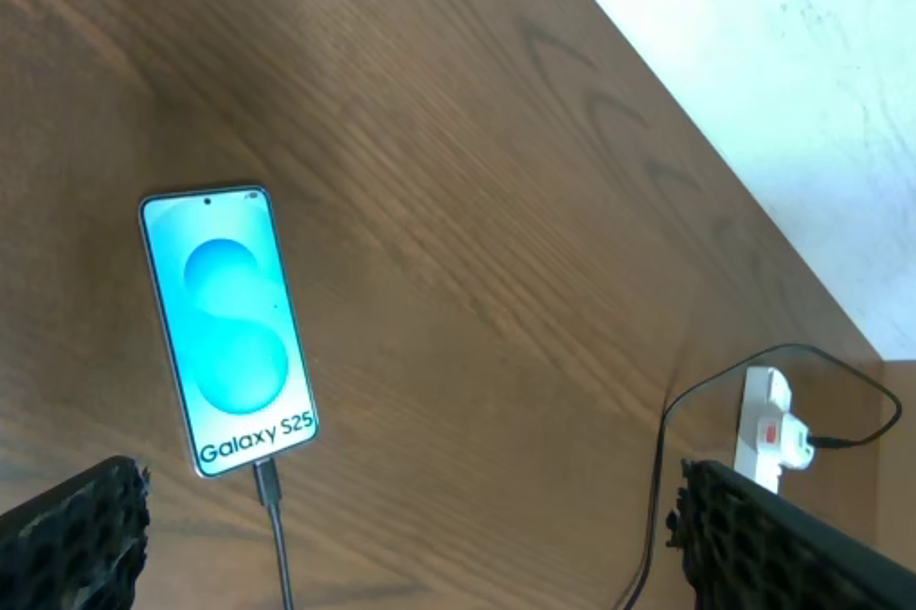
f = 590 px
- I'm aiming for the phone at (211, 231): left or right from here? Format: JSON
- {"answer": "left"}
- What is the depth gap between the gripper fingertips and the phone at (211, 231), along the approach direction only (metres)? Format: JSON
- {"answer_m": 0.218}
